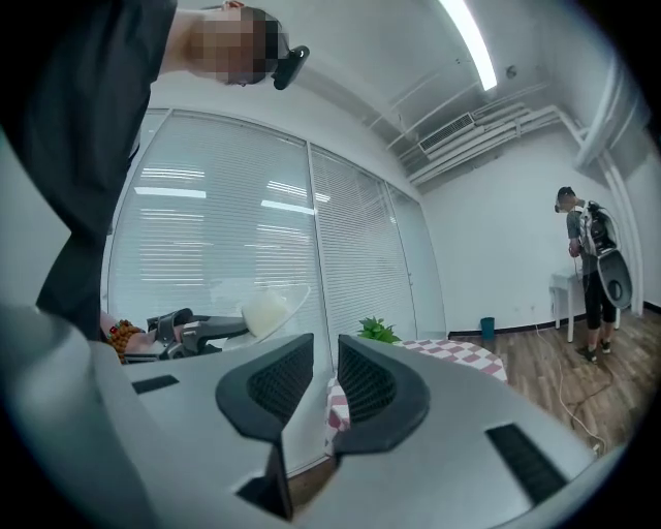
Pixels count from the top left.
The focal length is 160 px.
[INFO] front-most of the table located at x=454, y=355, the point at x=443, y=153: the table located at x=454, y=355
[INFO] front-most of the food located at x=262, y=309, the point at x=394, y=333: the food located at x=262, y=309
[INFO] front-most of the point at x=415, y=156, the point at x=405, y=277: the point at x=405, y=277
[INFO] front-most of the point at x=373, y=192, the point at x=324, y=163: the point at x=324, y=163
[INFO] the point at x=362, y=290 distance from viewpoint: 4 feet
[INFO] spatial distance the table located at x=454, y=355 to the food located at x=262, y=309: 3 feet
